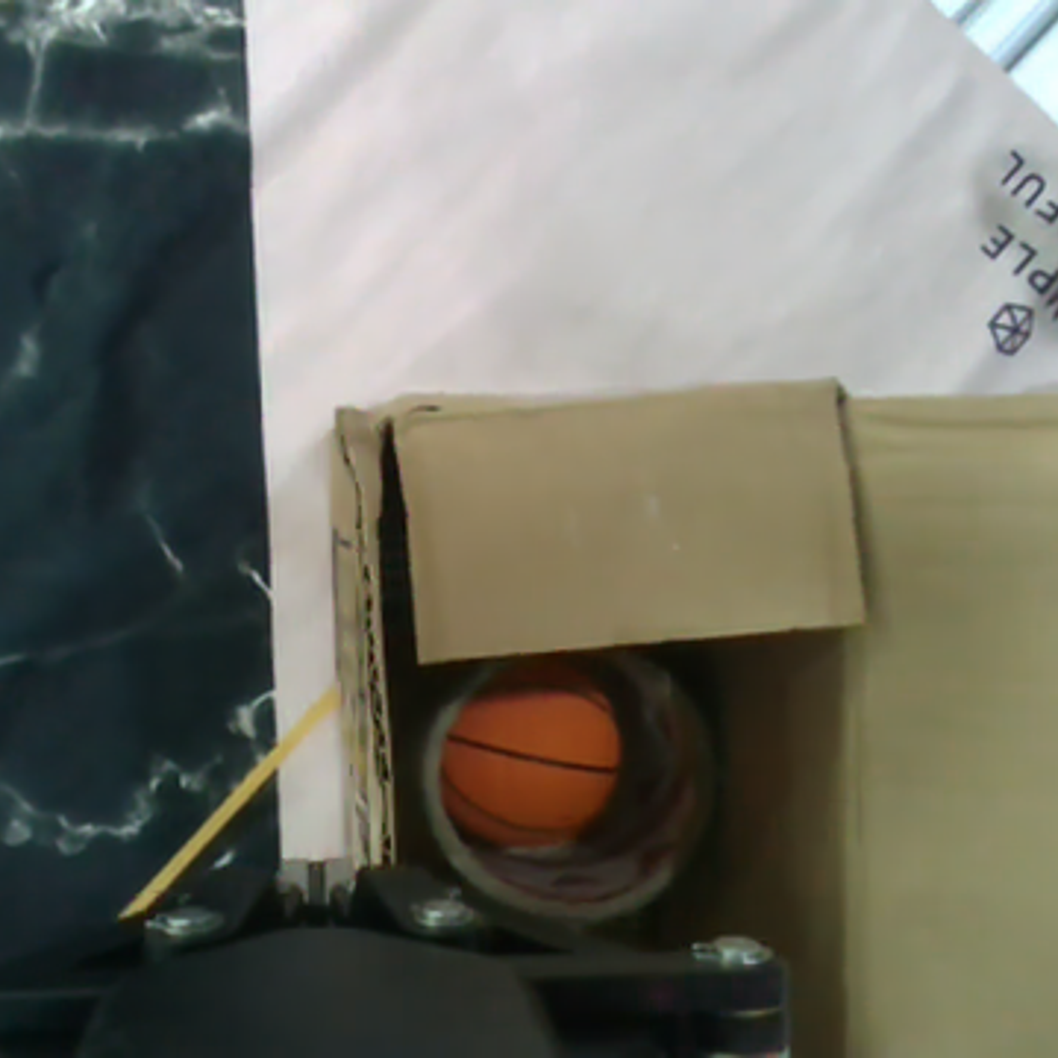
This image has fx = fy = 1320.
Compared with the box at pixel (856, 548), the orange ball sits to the left in the photo.
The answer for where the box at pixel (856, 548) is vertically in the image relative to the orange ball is up.
